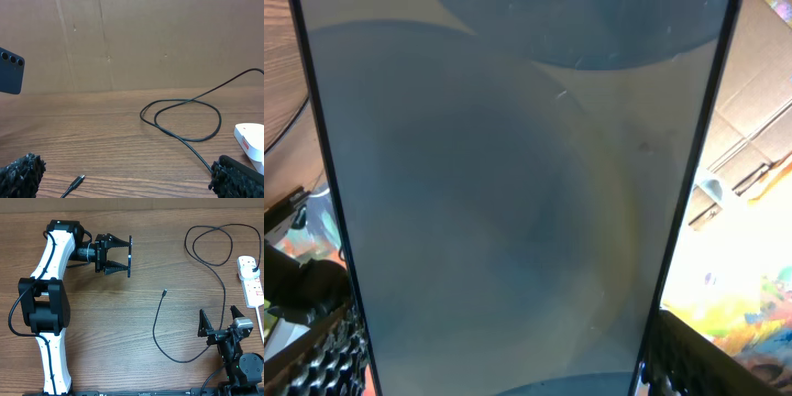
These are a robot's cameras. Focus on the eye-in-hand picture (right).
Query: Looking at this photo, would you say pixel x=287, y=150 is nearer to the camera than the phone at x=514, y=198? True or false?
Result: False.
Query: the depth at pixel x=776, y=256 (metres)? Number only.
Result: 1.066
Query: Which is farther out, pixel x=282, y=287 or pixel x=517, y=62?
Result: pixel x=282, y=287
